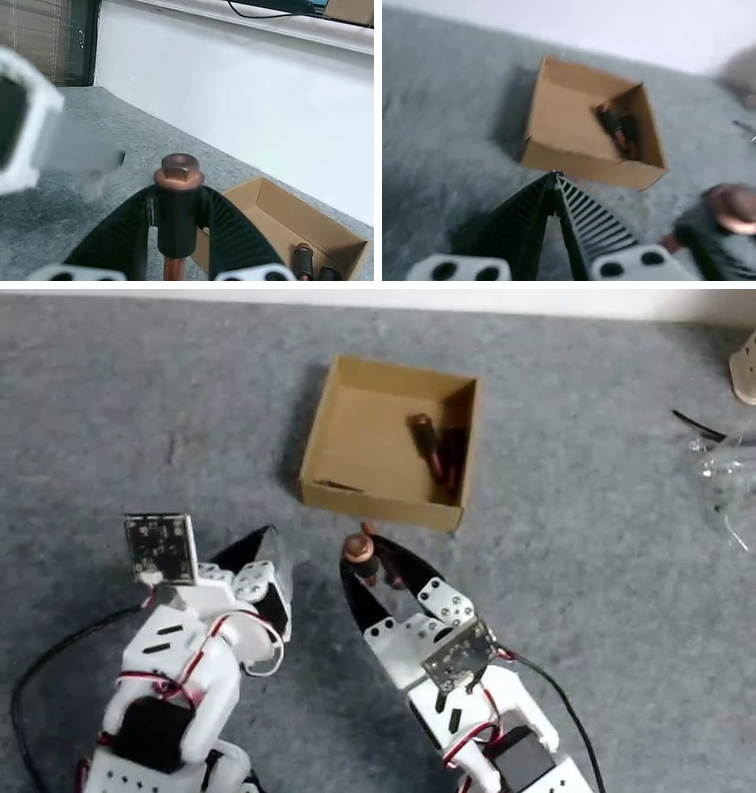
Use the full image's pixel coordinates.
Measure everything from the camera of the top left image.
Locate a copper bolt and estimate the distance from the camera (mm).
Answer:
(178, 169), 108 mm

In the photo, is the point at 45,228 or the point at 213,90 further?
the point at 213,90

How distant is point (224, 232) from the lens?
3.68 inches

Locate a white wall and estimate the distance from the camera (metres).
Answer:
(263, 111), 0.495 metres

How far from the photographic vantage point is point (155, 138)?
56.8 cm

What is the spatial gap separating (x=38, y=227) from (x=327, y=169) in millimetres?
420

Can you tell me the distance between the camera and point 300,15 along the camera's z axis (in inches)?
16.98

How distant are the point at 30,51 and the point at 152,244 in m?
0.62

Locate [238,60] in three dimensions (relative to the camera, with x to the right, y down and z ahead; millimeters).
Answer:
(84, -155, 512)

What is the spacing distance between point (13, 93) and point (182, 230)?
83 mm

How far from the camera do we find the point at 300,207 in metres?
0.35

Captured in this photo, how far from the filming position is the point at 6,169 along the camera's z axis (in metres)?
0.09

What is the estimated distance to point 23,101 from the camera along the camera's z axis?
91 mm

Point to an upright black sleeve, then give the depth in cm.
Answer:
(177,226), 11.5 cm

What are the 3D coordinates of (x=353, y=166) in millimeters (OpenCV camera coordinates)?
(250, 41, 418)

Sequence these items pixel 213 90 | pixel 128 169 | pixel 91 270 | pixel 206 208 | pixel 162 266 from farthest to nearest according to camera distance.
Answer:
pixel 213 90
pixel 128 169
pixel 162 266
pixel 206 208
pixel 91 270

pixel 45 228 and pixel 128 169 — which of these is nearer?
pixel 45 228

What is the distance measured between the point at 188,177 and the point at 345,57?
40.0 cm

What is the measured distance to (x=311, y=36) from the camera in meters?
0.42

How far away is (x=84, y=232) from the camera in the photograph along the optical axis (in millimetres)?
287
